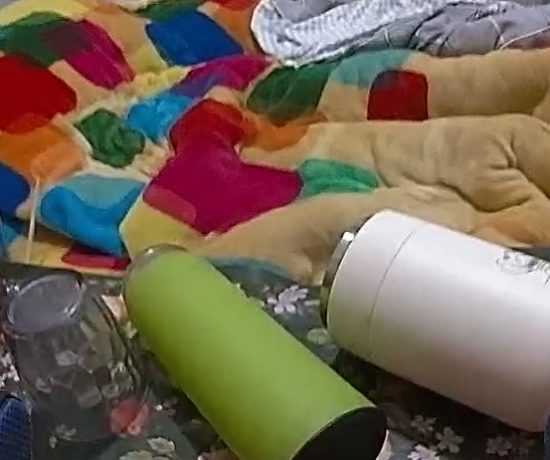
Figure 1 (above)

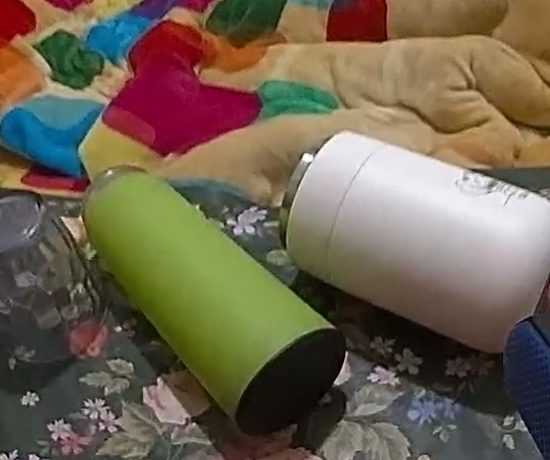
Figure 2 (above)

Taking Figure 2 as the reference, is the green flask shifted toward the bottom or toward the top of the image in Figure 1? Toward the bottom
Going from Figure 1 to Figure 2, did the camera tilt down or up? Down
